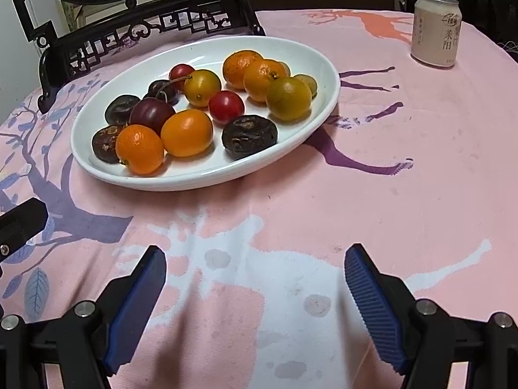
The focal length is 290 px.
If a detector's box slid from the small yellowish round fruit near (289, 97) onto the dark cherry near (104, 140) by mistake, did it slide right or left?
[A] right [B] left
[B] left
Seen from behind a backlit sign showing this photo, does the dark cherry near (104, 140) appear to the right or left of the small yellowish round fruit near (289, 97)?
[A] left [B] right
[B] right
